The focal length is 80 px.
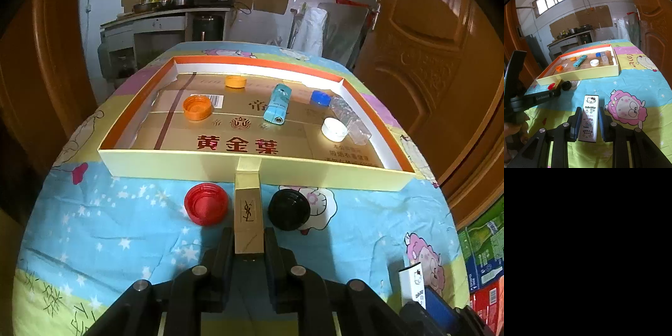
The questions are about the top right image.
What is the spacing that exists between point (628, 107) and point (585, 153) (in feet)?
0.352

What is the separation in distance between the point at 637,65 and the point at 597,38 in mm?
1984

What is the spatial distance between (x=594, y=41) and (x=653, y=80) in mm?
1890

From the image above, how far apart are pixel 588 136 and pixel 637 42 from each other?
1.598 m

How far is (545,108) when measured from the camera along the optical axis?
0.183m

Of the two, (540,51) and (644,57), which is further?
(540,51)

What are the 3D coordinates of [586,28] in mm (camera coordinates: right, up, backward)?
(-40, 1143, -1353)

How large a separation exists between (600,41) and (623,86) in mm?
573

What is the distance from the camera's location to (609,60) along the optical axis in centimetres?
27.1

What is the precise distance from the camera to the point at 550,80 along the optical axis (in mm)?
253

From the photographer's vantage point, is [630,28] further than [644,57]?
Yes

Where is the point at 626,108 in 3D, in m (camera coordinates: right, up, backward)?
(0.070, -0.043, -0.126)

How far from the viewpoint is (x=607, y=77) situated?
0.208m

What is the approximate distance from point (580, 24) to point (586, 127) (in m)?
2.303

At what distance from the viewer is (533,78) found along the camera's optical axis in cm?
35.9

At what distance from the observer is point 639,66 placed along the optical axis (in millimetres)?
209

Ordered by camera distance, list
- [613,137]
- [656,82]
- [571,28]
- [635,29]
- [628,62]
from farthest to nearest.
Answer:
[571,28], [635,29], [628,62], [656,82], [613,137]

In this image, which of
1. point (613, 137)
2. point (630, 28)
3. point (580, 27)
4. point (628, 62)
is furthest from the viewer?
point (580, 27)

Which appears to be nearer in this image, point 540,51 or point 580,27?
point 580,27

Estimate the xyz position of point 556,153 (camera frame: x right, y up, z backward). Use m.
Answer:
(-0.024, -0.049, -0.037)

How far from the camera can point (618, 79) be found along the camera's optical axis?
189mm

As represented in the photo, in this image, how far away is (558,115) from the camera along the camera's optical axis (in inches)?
6.11

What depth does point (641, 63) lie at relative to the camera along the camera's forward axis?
0.217m
